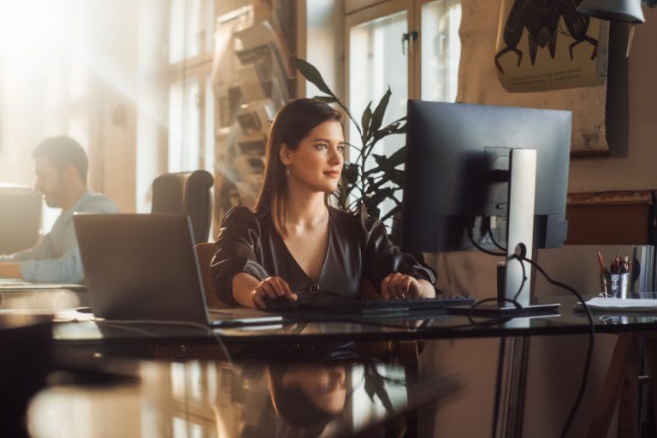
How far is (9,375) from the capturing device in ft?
3.98

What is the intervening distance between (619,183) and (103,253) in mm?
1694

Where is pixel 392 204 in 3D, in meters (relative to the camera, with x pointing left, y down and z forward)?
(-0.31, -0.07, 4.48)

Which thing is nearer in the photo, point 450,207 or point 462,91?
point 450,207

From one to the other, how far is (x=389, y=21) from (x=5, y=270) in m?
2.17

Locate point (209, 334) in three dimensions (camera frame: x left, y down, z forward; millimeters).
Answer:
(213, 207, 1634)

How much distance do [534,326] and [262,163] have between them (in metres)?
3.63

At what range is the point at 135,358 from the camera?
6.05 ft

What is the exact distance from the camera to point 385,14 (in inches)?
173

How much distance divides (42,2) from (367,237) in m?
7.29

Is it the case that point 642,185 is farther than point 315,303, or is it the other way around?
point 642,185

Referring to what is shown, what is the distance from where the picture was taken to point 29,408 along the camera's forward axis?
1218 millimetres

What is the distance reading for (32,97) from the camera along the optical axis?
31.5ft

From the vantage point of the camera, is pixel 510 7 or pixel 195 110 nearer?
pixel 510 7

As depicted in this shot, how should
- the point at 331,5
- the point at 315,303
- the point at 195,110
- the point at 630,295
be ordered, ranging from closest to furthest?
the point at 315,303
the point at 630,295
the point at 331,5
the point at 195,110

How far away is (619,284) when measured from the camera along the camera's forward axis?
241 cm

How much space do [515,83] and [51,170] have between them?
2075 mm

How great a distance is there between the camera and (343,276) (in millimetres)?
2547

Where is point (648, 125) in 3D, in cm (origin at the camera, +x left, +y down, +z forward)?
(-98, -29, 275)

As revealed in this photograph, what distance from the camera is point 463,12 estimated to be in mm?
3485

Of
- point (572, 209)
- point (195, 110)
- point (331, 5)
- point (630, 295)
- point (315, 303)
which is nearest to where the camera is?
point (315, 303)

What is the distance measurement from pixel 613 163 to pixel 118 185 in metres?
5.62

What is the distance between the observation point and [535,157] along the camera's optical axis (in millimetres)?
2081
